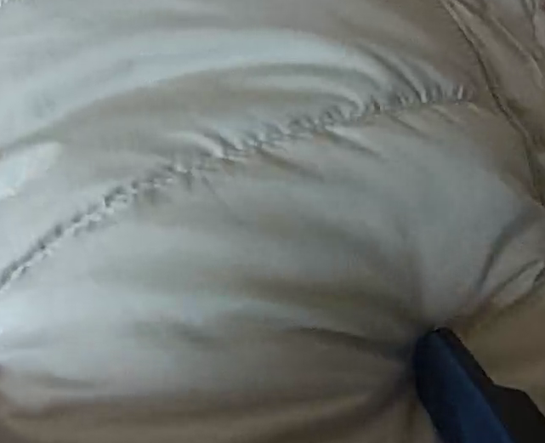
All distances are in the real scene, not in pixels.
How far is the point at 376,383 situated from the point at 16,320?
7.4cm

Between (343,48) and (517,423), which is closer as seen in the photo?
(517,423)

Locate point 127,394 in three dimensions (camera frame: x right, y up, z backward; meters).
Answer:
(-0.026, -0.032, -0.088)

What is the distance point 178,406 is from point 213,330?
0.015 metres

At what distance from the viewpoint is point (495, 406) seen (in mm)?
84

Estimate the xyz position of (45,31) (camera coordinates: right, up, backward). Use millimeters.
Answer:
(-51, 44, -105)

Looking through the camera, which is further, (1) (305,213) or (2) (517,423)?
(1) (305,213)

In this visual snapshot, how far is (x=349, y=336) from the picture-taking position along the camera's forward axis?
9.9cm

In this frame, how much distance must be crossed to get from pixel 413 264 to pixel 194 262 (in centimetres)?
4.6

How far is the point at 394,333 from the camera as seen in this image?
0.346 feet

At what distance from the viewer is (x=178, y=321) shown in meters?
0.090

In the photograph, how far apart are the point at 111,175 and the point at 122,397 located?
42 millimetres

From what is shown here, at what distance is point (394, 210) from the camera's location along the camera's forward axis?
10.4 centimetres

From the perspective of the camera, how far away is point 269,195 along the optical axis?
0.097 metres

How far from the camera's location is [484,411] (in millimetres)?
84

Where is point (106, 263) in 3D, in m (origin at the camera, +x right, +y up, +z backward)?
(-0.030, -0.008, -0.092)

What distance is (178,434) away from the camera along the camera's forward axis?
3.37 inches

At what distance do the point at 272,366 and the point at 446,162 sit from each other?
5.5cm

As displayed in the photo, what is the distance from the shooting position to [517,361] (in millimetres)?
113
